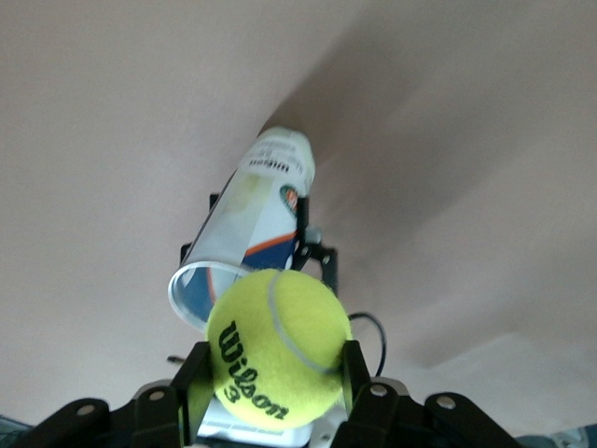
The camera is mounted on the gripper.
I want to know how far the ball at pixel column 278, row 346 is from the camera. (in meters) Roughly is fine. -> Approximately 0.13 meters.
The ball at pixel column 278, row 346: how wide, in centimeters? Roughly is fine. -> Approximately 5 centimeters.
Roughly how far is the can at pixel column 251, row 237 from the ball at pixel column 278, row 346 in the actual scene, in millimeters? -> Approximately 114 millimeters.
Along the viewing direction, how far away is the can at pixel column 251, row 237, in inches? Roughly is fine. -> Approximately 9 inches.
